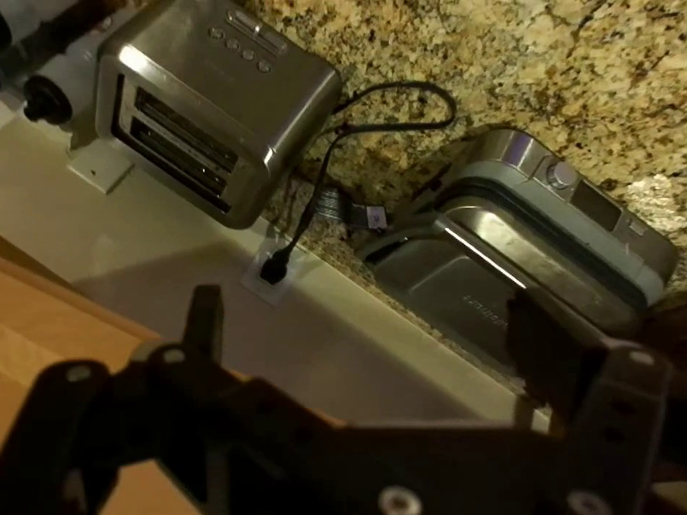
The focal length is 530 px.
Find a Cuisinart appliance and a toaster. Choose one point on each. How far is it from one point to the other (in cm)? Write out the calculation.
Cuisinart appliance: pixel (516, 226), depth: about 61.7 cm
Toaster: pixel (218, 97), depth: about 61.1 cm
Difference across the image: about 37.4 cm
Depth difference = 61.7 - 61.1 = 0.6 cm
Distance = sqrt(difference across the image^2 + depth difference^2) = sqrt(37.4^2 + 0.6^2) = 37.4 cm
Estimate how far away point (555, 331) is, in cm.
13.5
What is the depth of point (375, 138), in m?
0.765
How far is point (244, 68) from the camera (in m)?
0.643
